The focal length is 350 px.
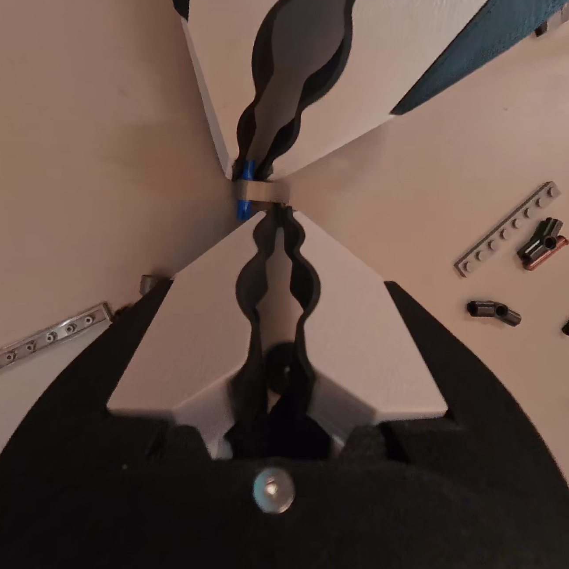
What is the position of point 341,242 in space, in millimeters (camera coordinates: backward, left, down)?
(-161, -26, -21)

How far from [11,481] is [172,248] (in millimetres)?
104

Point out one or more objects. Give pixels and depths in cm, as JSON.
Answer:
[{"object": "blue pin", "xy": [247, 172], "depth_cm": 13.6}]

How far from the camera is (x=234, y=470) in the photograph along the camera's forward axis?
0.180 ft

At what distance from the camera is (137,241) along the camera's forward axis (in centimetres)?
14.6

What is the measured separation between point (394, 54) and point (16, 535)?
0.115 metres

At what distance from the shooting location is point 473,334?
0.179 meters

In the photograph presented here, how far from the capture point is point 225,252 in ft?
0.340

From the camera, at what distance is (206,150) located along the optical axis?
14.5 cm

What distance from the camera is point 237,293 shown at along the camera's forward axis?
0.091 m

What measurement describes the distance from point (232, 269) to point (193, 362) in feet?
0.102

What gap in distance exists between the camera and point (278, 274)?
0.159 meters

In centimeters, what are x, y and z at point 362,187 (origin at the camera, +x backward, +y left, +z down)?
(-15.9, -3.6, -4.6)

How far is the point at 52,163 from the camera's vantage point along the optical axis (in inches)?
5.35
